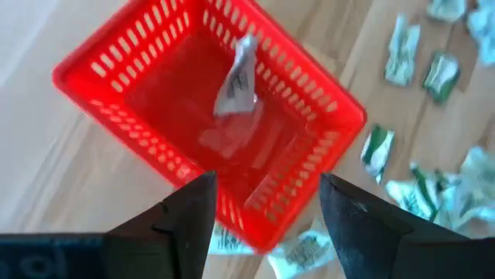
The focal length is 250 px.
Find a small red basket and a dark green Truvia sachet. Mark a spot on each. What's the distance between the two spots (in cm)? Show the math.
Small red basket: at (141, 76), depth ~ 18.2 cm
Dark green Truvia sachet: at (444, 73), depth ~ 24.6 cm
Offset in the image plane ~ 27.3 cm
Depth offset = 24.6 - 18.2 = 6.4 cm
Total distance = sqrt(offset in the image plane**2 + depth offset**2) = sqrt(27.3**2 + 6.4**2) = 28.0 cm
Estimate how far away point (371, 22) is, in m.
0.238
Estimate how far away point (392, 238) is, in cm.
6.2
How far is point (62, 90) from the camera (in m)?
0.126
